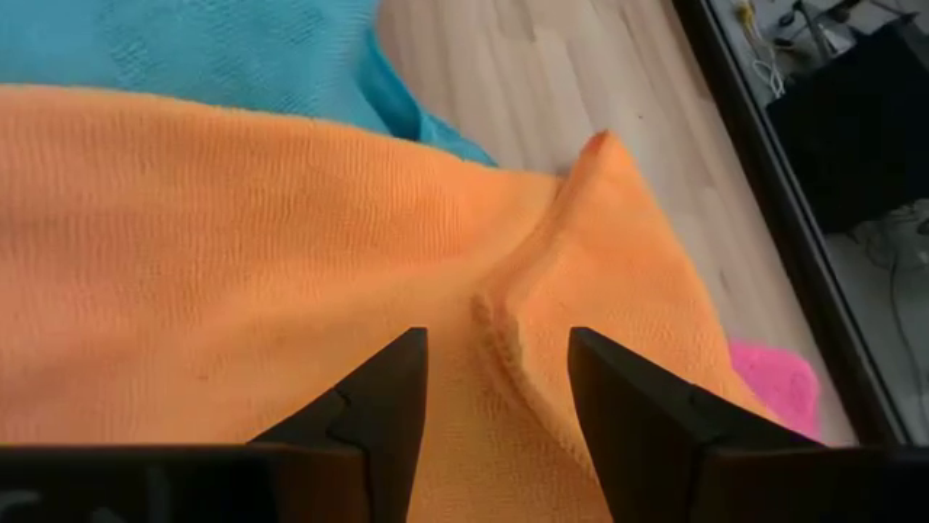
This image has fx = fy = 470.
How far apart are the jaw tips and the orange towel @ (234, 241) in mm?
89
